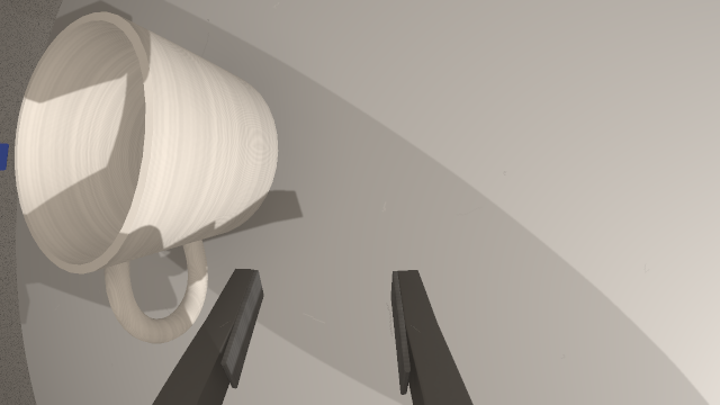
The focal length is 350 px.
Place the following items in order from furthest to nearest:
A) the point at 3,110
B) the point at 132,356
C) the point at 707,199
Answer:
the point at 3,110 > the point at 132,356 > the point at 707,199

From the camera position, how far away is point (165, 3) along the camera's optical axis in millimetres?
168

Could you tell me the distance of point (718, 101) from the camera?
0.398ft

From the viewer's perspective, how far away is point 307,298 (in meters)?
0.165

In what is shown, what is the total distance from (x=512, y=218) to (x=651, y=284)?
93mm

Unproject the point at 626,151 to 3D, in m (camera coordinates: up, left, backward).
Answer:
(0.025, -0.130, -0.136)

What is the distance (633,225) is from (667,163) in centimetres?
3.9

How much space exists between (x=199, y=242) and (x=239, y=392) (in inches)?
3.83

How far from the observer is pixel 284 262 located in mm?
166

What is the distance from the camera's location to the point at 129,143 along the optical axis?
158mm

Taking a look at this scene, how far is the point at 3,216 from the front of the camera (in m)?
1.351

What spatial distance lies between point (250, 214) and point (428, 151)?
88 mm

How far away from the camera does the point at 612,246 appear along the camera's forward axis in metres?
0.140

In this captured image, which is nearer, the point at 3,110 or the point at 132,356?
the point at 132,356

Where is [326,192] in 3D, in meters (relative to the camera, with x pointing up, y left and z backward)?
(0.004, 0.015, -0.160)

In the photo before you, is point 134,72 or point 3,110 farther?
point 3,110

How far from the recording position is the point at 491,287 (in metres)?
0.151
